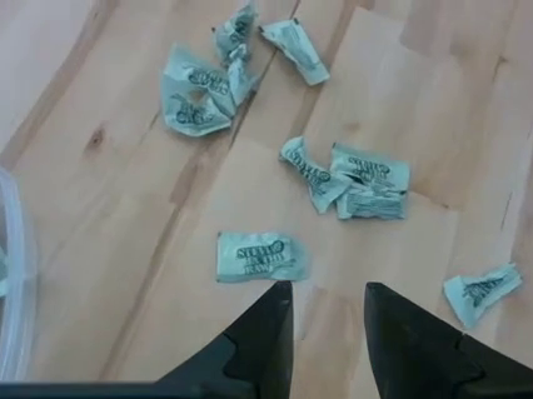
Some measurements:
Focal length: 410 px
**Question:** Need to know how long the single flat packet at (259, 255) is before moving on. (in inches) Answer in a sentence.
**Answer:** The physical length of the single flat packet at (259, 255) comes to roughly 2.3 in.

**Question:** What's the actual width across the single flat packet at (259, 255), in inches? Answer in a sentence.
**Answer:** From the image, the width of the single flat packet at (259, 255) is estimated at 1.2 in.

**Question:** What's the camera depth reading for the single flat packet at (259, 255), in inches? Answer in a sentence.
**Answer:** The single flat packet at (259, 255) has a depth from the camera of 10.4 in.

